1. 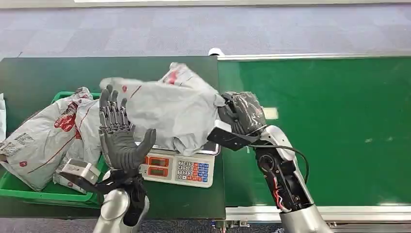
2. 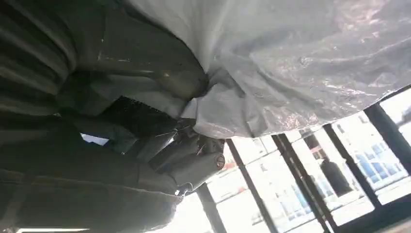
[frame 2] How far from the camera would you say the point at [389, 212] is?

approx. 1.78 m

